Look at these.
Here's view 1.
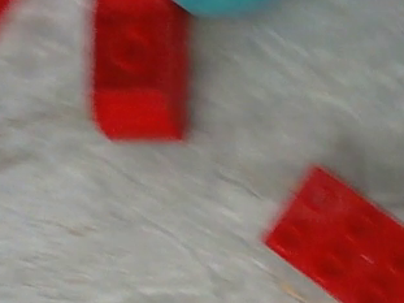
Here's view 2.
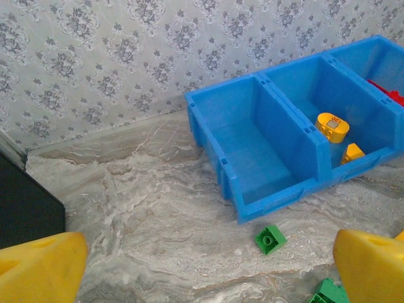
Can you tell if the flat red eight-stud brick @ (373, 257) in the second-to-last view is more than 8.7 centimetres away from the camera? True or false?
True
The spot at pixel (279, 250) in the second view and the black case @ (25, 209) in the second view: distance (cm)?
36.8 centimetres
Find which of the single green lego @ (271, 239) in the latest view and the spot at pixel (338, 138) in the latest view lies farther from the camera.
The spot at pixel (338, 138) in the latest view
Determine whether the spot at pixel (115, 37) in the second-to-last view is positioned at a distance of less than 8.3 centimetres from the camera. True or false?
False
